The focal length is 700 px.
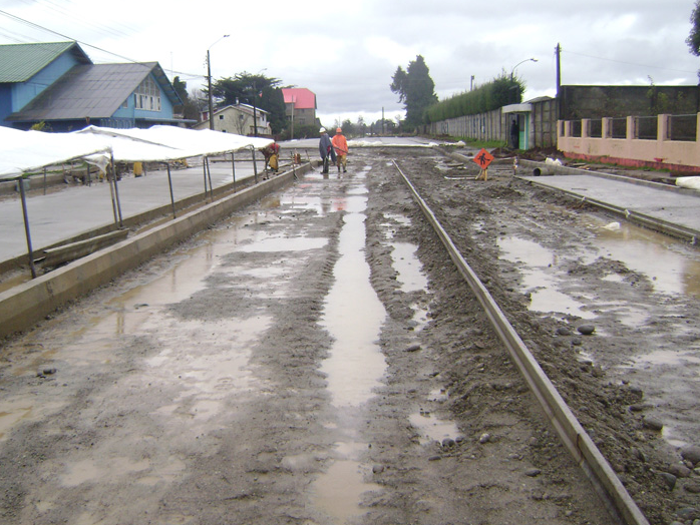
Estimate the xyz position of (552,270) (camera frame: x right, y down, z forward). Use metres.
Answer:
(2.76, 0.10, 9.65)

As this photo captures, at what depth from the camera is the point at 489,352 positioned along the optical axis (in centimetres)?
606

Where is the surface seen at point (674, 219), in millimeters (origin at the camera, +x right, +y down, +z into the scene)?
(5914, -777, 12922)

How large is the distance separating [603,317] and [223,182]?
2005cm

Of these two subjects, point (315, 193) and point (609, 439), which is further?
point (315, 193)

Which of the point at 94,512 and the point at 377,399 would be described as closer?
the point at 94,512

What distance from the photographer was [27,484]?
4.01 meters

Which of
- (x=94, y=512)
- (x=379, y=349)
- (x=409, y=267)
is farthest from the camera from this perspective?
(x=409, y=267)

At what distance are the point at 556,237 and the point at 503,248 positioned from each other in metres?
1.49

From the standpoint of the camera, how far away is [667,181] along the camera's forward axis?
19.4 metres

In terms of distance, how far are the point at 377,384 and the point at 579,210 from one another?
11.5 meters

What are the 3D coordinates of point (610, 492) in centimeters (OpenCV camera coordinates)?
(130, 115, 354)

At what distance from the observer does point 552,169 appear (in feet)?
84.7

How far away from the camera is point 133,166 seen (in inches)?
1206

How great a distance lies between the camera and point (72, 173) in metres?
25.7

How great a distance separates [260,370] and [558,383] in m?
2.38

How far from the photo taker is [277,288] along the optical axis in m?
8.90

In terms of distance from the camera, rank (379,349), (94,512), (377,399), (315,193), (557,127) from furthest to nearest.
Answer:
(557,127), (315,193), (379,349), (377,399), (94,512)

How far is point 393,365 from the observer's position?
6.02 meters

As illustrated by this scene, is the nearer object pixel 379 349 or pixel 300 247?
pixel 379 349

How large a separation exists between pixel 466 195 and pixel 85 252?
37.5ft

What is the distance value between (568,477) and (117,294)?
668 cm

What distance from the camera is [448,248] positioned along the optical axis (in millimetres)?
10780
